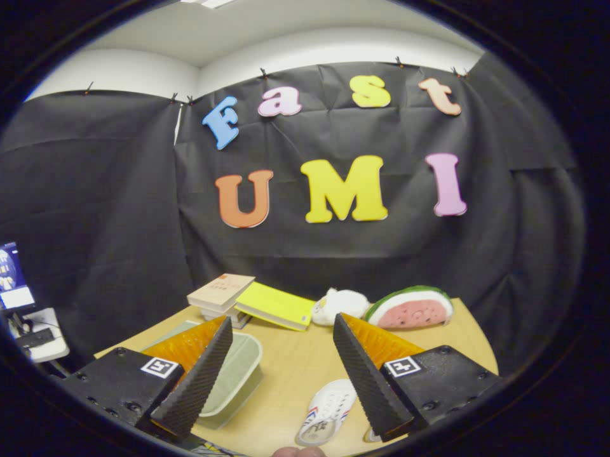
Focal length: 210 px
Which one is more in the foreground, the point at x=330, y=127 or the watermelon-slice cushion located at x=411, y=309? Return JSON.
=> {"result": "watermelon-slice cushion located at x=411, y=309"}
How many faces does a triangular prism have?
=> Five faces
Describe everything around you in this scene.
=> My two gripper fingers reach over a light wooden table holding a white shoe, a greenish container, books, a white plush-looking item and a watermelon-slice cushion. Behind the table hang black curtains decorated with big colourful letters. A white wall and ceiling show above the curtains.
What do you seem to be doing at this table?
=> I seem to be reaching toward a white shoe on the table, perhaps to pick it up or move it.
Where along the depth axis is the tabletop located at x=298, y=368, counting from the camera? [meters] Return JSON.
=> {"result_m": 0.387}
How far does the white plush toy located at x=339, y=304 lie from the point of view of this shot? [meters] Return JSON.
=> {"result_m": 0.579}
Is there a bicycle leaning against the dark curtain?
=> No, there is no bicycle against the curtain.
